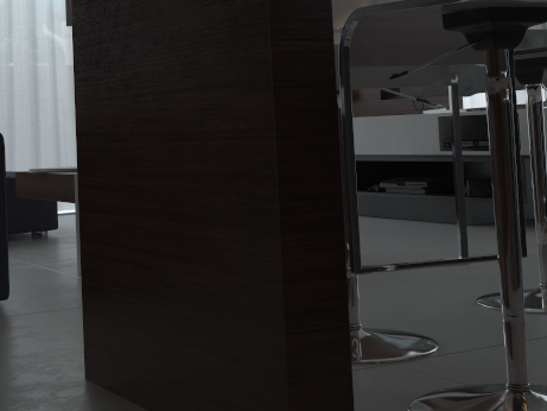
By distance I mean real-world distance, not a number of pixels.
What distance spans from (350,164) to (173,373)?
1.54 ft

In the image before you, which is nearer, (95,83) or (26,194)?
(95,83)

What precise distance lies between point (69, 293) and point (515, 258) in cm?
174

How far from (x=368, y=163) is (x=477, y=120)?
2.50ft

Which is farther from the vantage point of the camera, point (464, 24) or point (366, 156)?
point (366, 156)

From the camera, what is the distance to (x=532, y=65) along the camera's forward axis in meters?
2.74

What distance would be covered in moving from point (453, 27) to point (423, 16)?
0.10 metres

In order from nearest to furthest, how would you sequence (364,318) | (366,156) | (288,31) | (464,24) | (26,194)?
(288,31), (464,24), (364,318), (26,194), (366,156)

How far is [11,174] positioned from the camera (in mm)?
5110

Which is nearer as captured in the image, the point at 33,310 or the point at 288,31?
the point at 288,31

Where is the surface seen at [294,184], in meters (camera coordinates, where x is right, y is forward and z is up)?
(0.03, 1.48, 0.03)

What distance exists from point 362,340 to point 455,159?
0.43m

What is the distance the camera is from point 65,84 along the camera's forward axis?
643 centimetres

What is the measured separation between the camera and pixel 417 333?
2478 mm

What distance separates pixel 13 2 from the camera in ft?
20.4

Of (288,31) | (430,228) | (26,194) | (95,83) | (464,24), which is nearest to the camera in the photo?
(288,31)

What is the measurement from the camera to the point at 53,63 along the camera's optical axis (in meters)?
6.36

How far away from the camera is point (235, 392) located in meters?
1.60

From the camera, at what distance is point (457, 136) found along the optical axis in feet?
7.14

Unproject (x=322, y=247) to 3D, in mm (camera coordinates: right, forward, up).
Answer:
(66, 1504, -57)

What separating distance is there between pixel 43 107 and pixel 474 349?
15.0 feet

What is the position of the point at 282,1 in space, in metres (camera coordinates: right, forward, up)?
(0.01, 1.45, 0.28)

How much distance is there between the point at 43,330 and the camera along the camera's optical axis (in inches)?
103
